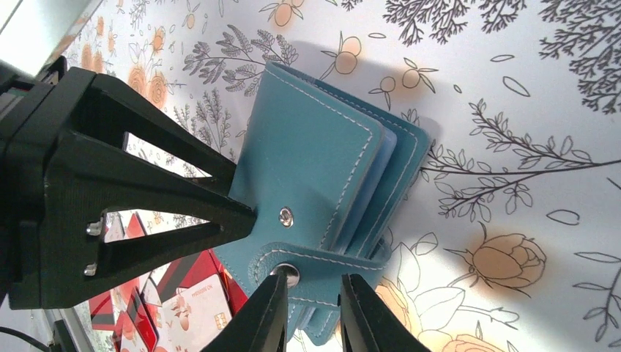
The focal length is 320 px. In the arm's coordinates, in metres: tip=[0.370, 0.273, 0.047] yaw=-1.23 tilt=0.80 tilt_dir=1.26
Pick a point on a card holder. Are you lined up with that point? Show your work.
Card holder: at (320, 135)
Going straight down, the gripper lands at: (335, 283)
Gap right in the picture ≈ -0.009 m
Gap up in the picture ≈ 0.050 m
Picture right, in the arm's axes = (cos(yaw), sin(yaw)) = (cos(-1.23), sin(-1.23)) = (0.334, -0.942)
Picture up, in the arm's axes = (-sin(yaw), cos(yaw)) = (0.942, 0.334)
Move = gap right × picture right + gap up × picture up = -0.009 × (0.334, -0.942) + 0.050 × (0.942, 0.334) = (0.044, 0.025) m
Goal = tip + move = (0.370, 0.273) + (0.044, 0.025) = (0.414, 0.298) m
Distance to move = √(0.044² + 0.025²) = 0.051 m
Lined up (within 0.02 m)? 0.051 ≥ 0.02, so no
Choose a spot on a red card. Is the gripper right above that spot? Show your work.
Red card: at (136, 309)
Going straight down, the gripper lands at: (335, 283)
Gap right in the picture ≈ -0.233 m
Gap up in the picture ≈ -0.077 m
Picture right, in the arm's axes = (cos(yaw), sin(yaw)) = (cos(-1.23), sin(-1.23)) = (0.334, -0.942)
Picture up, in the arm's axes = (-sin(yaw), cos(yaw)) = (0.942, 0.334)
Move = gap right × picture right + gap up × picture up = -0.233 × (0.334, -0.942) + (-0.077) × (0.942, 0.334) = (-0.150, 0.194) m
Goal = tip + move = (0.370, 0.273) + (-0.150, 0.194) = (0.220, 0.467) m
Distance to move = √((-0.150)² + 0.194²) = 0.245 m
Lined up (within 0.02 m)? 0.245 ≥ 0.02, so no
